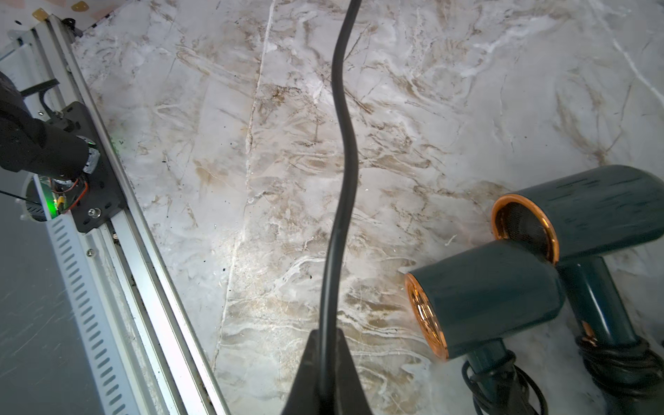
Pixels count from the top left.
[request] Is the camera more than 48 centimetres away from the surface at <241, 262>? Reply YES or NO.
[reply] NO.
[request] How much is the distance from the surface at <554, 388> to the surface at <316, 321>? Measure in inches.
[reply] I get 9.6 inches.
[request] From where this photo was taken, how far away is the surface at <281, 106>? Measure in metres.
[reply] That's 0.335 metres.
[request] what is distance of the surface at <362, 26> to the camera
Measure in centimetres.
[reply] Its depth is about 34.9 centimetres.
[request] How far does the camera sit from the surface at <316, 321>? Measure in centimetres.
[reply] Close to 27.1 centimetres.
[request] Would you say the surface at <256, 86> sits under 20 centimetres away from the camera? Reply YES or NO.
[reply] NO.
